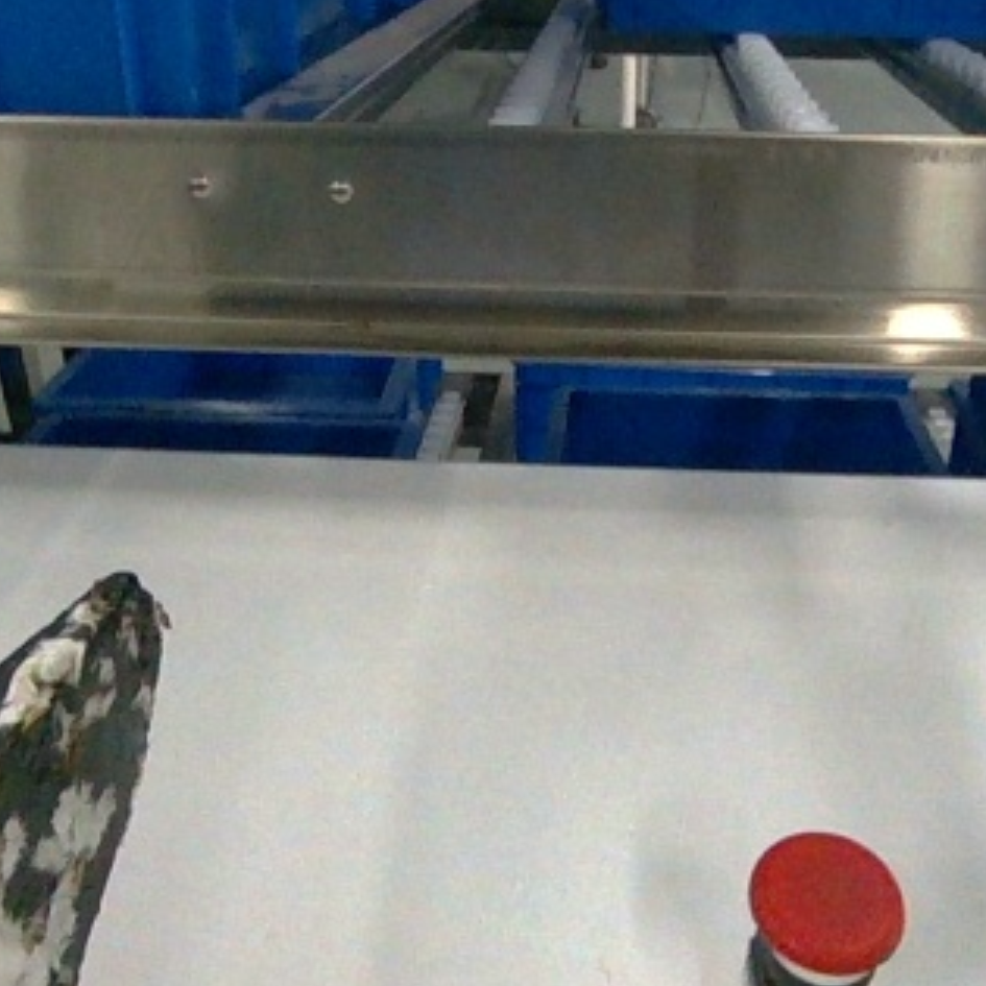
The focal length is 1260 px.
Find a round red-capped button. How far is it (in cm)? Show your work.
Pixel: (824, 893)
Edges: (752, 904), (903, 904)
Apparent size = 903 - 752 = 151 px
Physical size ≈ 3.7 cm
Distance from the camera = focal length · physical size / apparent size = 1260 · 3.7 / 151 = 30.9 cm
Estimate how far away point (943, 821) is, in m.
0.422
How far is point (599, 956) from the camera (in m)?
0.375
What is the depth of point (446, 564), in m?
0.532
